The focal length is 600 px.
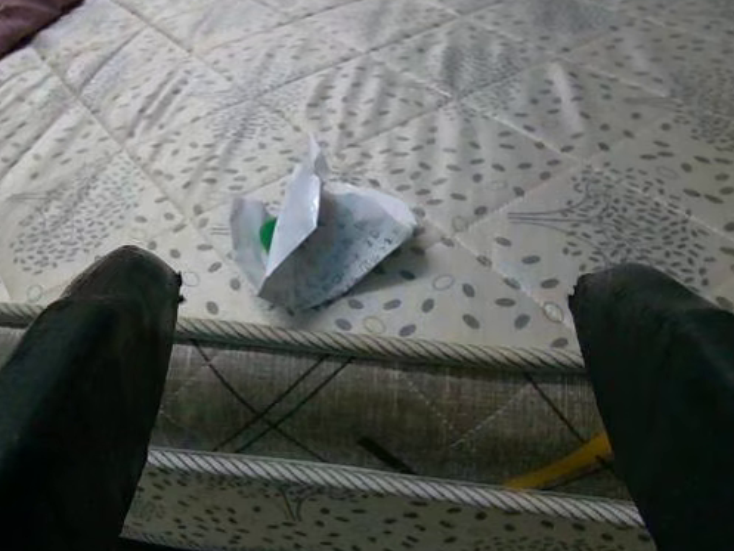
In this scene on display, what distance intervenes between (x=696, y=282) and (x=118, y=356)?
288 mm

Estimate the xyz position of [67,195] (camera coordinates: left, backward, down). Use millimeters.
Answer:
(191, -370, -51)

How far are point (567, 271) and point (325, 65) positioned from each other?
269 millimetres

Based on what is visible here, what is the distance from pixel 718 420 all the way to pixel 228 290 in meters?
0.26

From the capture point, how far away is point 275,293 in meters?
0.27

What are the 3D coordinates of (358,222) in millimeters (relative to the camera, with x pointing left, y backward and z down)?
(5, -292, -26)

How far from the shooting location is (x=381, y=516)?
0.33 metres

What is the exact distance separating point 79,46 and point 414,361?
0.46 m

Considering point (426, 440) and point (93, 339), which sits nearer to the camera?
point (93, 339)

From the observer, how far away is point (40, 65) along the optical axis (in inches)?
20.22

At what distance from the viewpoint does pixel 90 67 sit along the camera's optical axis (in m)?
0.50

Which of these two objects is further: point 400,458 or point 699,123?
point 699,123

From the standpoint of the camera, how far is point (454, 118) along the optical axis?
404 millimetres

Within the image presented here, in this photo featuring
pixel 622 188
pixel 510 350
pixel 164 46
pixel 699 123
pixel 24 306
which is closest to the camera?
pixel 510 350

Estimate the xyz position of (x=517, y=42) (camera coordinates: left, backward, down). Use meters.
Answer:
(-0.119, -0.480, -0.185)

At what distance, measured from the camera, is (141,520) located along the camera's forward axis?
389 millimetres

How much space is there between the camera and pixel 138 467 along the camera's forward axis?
3.20 inches

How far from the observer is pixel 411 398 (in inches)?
10.81

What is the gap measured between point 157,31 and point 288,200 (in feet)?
1.18

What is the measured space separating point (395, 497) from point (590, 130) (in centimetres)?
25.1

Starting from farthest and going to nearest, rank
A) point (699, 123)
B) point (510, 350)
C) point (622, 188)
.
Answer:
point (699, 123)
point (622, 188)
point (510, 350)

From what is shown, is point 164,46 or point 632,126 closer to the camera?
point 632,126

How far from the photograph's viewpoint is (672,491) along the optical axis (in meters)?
0.08
